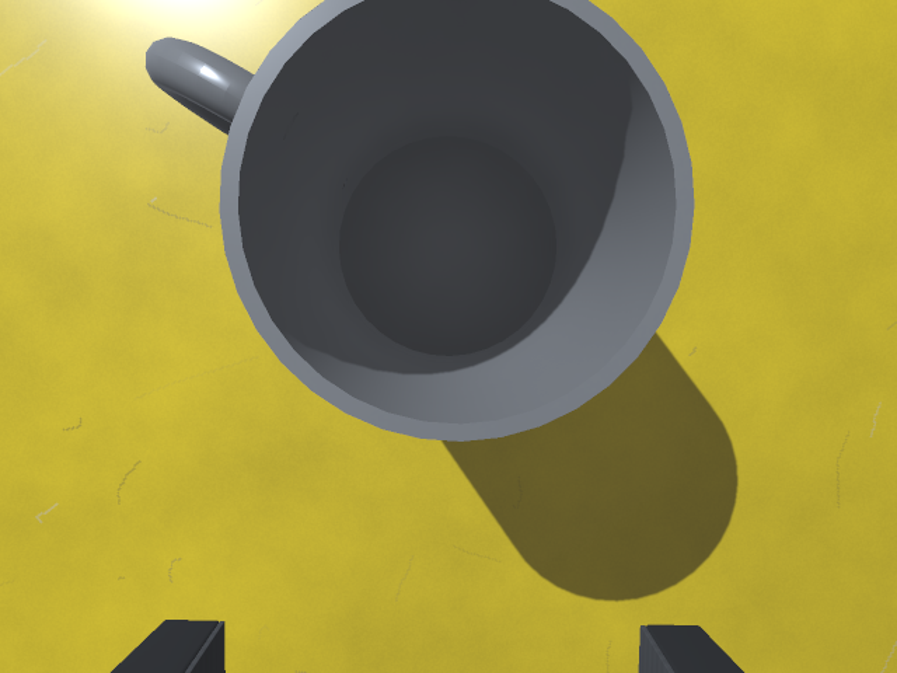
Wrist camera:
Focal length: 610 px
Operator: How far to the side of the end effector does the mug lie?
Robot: right: 0.4 cm
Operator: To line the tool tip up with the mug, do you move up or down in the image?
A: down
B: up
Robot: B
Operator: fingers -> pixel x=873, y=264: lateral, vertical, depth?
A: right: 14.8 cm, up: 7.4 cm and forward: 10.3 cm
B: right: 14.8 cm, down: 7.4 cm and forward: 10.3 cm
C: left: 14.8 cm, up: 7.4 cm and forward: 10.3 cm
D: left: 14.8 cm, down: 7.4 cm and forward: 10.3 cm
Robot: A
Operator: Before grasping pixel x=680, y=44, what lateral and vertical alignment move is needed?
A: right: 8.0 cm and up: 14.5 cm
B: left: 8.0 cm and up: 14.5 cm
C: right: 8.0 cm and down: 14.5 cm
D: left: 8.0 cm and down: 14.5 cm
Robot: A
